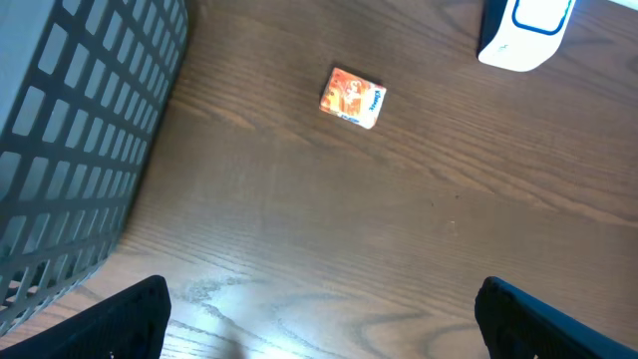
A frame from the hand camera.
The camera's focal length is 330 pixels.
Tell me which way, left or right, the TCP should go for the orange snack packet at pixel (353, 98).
right
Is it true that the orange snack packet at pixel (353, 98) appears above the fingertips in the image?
yes
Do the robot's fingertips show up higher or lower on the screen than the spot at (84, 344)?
higher
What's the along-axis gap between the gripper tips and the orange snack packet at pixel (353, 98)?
349 mm
